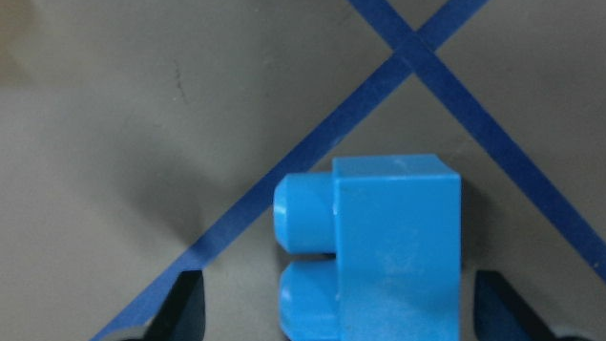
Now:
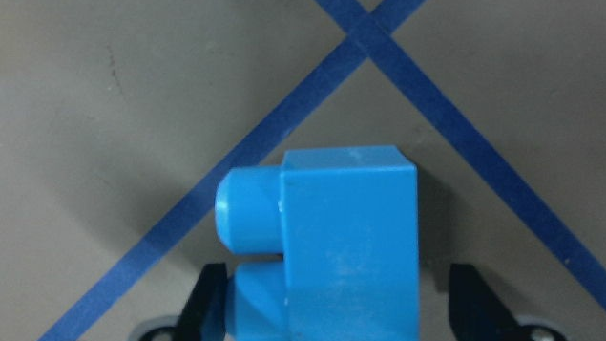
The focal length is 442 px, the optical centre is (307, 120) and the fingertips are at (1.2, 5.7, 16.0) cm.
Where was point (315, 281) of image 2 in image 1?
[365, 279]
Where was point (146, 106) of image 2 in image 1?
[208, 115]
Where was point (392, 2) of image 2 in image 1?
[437, 22]
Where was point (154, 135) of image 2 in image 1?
[214, 142]
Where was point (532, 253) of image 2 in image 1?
[563, 257]
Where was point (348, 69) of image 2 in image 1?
[394, 83]
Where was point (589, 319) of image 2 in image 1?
out of view
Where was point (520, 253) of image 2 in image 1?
[551, 257]
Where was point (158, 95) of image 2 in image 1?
[219, 106]
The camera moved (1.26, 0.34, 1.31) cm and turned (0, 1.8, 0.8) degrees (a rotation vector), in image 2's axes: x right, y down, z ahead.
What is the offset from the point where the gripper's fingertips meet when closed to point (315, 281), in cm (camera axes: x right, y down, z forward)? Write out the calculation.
In image 1: (365, 279)
Lens distortion: small
Corrected for the turn = (365, 279) rotated by (0, -1.8, -0.8) degrees = (353, 278)
Disparity in x = 353 - 315 = 38 px
Pixels from centre = 353 - 307 = 46 px
Depth = (focal length · move right - pixels from centre · move ahead) / disparity = (442 · 1.26 - 46 · 1.31) / 38 = (556.92 - 60.26) / 38 = 496.66 / 38 = 13.1 cm
Right of the camera = (x - centre x) · depth / focal length = (315 - 307) · 13.1 / 442 = 0.2 cm
Down from the camera = (y - centre y) · depth / focal length = (281 - 120) · 13.1 / 442 = 4.8 cm
Offset = (right, down, depth) - fingertips = (0.2, 4.8, 13.1) - (1.2, 5.7, 16.0) = (-1.0, -0.9, -2.9) cm
If I closed now, would that point be between the fingertips? maybe
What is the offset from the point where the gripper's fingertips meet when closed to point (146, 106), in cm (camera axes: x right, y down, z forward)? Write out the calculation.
In image 1: (208, 115)
Lens distortion: small
Corrected for the turn = (208, 115) rotated by (0, -1.8, -0.8) degrees = (193, 116)
Disparity in x = 193 - 146 = 47 px
Pixels from centre = 193 - 307 = -114 px
Depth = (focal length · move right - pixels from centre · move ahead) / disparity = (442 · 1.26 - (-114) · 1.31) / 47 = (556.92 - (-149.34)) / 47 = 706.26 / 47 = 15.0 cm
Right of the camera = (x - centre x) · depth / focal length = (146 - 307) · 15.0 / 442 = -5.5 cm
Down from the camera = (y - centre y) · depth / focal length = (106 - 120) · 15.0 / 442 = -0.5 cm
Offset = (right, down, depth) - fingertips = (-5.5, -0.5, 15.0) - (1.2, 5.7, 16.0) = (-6.7, -6.2, -1.0) cm
If I closed now, would that point be between the fingertips? no
